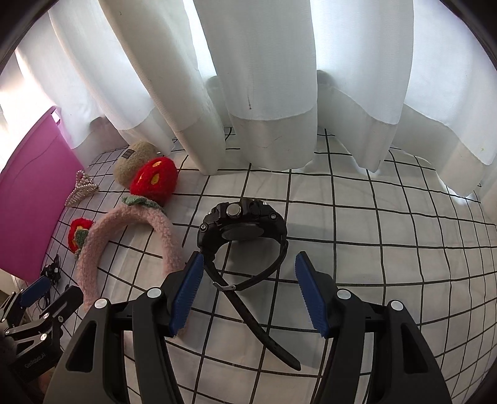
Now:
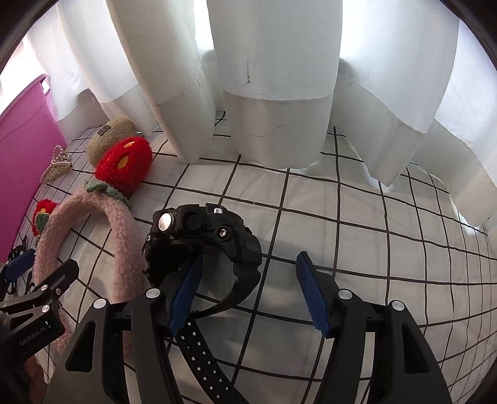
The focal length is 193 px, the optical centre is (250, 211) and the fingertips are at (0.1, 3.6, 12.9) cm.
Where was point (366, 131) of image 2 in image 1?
[348, 130]
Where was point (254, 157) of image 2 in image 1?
[262, 163]
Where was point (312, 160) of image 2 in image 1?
[308, 160]
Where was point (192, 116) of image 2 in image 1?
[209, 136]
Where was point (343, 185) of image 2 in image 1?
[336, 177]
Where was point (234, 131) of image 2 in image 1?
[243, 145]
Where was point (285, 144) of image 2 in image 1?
[285, 150]
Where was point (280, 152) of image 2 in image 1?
[281, 157]
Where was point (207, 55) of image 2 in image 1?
[210, 81]
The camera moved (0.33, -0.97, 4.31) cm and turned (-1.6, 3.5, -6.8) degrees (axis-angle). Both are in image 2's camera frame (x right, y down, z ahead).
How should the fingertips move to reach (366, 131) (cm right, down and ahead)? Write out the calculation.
Match in image 1: (348, 130)
Lens distortion: large, but it has little effect on this depth
Corrected for the turn = (348, 130) rotated by (1.6, -3.5, 6.8) degrees = (344, 137)
Shift in x = 344 − 366 = -22 px
Pixels from centre = 344 − 250 = 94 px
Depth = (focal length × move right − pixels from centre × move ahead) ÷ shift = (193 × 0.33 − 94 × 4.31) ÷ (-22) = (63.69 − 405.14) ÷ (-22) = -341.45 ÷ (-22) = 15.5 cm
Right of the camera ≈ 11.6 cm
Down from the camera ≈ -8.0 cm
From the fingertips = (right, down, depth) − fingertips = (11.6, -8.0, 15.5) − (0.1, 3.6, 12.9) = (11.5, -11.6, 2.6) cm
If I closed now, would that point be between the fingertips? no
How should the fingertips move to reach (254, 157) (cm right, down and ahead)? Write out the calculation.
Match in image 1: (262, 163)
Lens distortion: small
Corrected for the turn = (262, 163) rotated by (1.6, -3.5, 6.8) degrees = (256, 158)
Shift in x = 256 − 254 = 2 px, too small to triangulate
Depth by eye ≈ 16.4 cm
Right of the camera ≈ 0.4 cm
Down from the camera ≈ -4.8 cm
From the fingertips = (right, down, depth) − fingertips = (0.4, -4.8, 16.4) − (0.1, 3.6, 12.9) = (0.3, -8.4, 3.5) cm
If I closed now, would that point be between the fingertips? no
